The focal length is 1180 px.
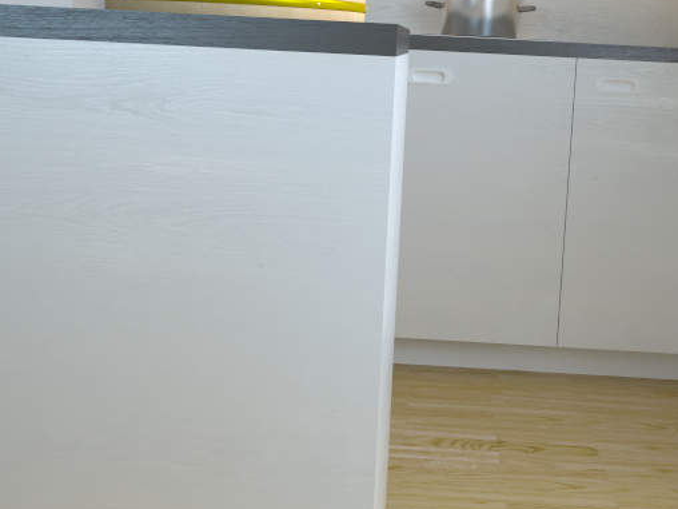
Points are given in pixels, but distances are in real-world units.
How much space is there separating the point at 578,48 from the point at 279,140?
6.21 ft

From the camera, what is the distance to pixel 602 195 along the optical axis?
10.6 ft

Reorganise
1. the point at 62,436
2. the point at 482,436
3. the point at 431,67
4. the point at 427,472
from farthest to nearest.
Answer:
the point at 431,67 → the point at 482,436 → the point at 427,472 → the point at 62,436

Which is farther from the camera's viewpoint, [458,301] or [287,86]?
[458,301]

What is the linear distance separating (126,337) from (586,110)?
1980 mm

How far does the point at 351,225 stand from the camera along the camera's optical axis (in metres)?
1.48

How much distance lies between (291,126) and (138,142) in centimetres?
19

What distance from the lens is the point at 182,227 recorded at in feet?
4.93

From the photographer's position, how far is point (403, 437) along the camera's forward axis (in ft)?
9.26

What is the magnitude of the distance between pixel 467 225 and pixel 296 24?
1893 mm

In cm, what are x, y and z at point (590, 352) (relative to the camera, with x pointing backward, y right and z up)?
(-341, 73, -28)

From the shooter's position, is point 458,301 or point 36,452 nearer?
point 36,452

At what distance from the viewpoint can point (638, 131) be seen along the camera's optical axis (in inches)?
126

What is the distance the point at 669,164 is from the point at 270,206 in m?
1.99

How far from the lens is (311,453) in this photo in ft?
5.05

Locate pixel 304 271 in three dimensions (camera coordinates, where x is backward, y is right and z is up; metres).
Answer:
(-1.50, -0.04, -0.02)

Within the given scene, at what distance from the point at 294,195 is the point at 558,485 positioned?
132cm

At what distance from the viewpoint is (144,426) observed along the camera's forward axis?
5.10 ft

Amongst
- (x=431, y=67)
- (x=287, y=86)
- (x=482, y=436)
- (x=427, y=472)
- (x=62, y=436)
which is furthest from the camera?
(x=431, y=67)

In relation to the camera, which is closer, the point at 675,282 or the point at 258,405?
the point at 258,405

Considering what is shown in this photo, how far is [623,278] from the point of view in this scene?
10.7 ft

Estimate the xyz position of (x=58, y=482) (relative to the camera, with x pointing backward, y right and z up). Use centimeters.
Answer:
(-158, -37, -30)

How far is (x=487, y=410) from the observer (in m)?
3.05
